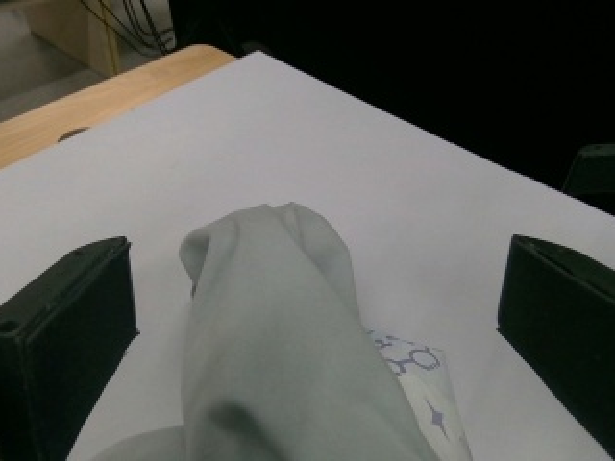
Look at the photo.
Is the spot at pixel 60,175 nearer the camera than the garment seen at 279,325 is?
[A] Yes [B] No
B
From the camera's viewpoint, is the spot at pixel 516,266 closer in than the spot at pixel 360,300?
[A] Yes [B] No
A
Please estimate how far the spot at pixel 218,120 lies from the spot at pixel 108,191.
[A] 211 mm [B] 135 mm
B
What's the distance between the spot at pixel 360,300 and the spot at pixel 344,358?
[A] 152 mm [B] 106 mm [C] 73 mm
A
Does the spot at pixel 108,191 appear closer to the camera than the spot at pixel 218,120 in this picture?
[A] No [B] Yes
B
How far is the spot at pixel 389,143 from where the picture was taken?
[A] 194 mm [B] 89 mm [C] 41 mm [D] 423 mm
D
